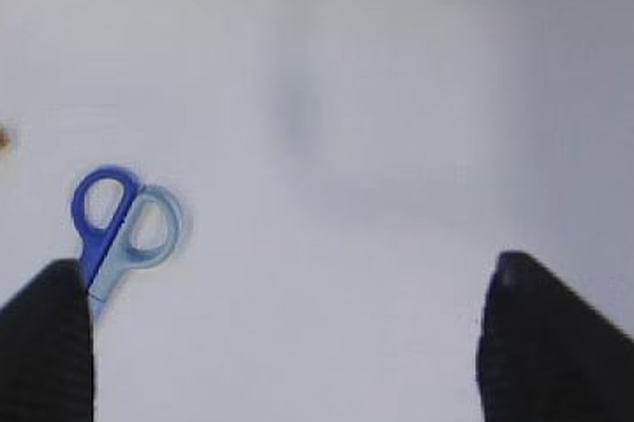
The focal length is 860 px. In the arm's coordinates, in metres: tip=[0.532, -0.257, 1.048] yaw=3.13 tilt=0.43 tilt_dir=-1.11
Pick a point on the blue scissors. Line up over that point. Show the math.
Blue scissors: at (111, 254)
Spot straight below the gripper: (389, 127)
Gap right in the picture ~ -0.124 m
Gap up in the picture ~ -0.058 m
Picture right, in the arm's axes = (cos(yaw), sin(yaw)) = (cos(3.13), sin(3.13)) = (-1.000, 0.012)
Picture up, in the arm's axes = (-sin(yaw), cos(yaw)) = (-0.012, -1.000)
Move = gap right * picture right + gap up * picture up = -0.124 * (-1.000, 0.012) + (-0.058) * (-0.012, -1.000) = (0.125, 0.057) m
Goal = tip + move = (0.532, -0.257) + (0.125, 0.057) = (0.657, -0.200) m
Length of the move = sqrt(0.125**2 + 0.057**2) = 0.137 m
Lined up already (within 0.02 m)? 0.137 >= 0.02, so no
